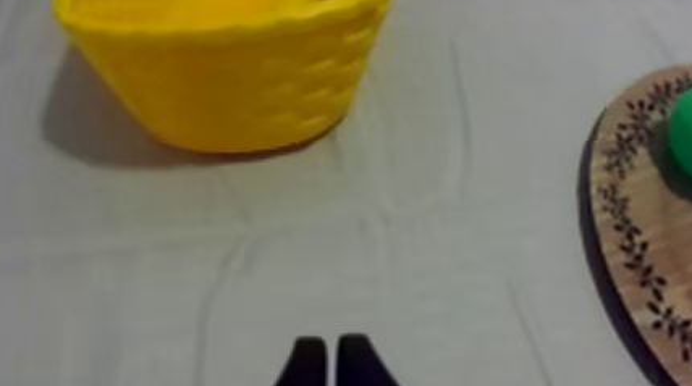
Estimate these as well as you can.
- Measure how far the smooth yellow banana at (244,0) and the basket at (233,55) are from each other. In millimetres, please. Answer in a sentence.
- A string stretched from the smooth yellow banana at (244,0) to the basket at (233,55) would measure 184 millimetres.
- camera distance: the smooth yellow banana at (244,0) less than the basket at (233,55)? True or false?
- false
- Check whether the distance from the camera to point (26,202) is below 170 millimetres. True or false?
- false
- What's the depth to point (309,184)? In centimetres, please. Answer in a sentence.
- Point (309,184) has a depth from the camera of 38.9 centimetres.
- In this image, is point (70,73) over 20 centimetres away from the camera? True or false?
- true
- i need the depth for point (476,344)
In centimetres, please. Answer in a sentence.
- From where the picture was taken, point (476,344) is about 32.0 centimetres away.
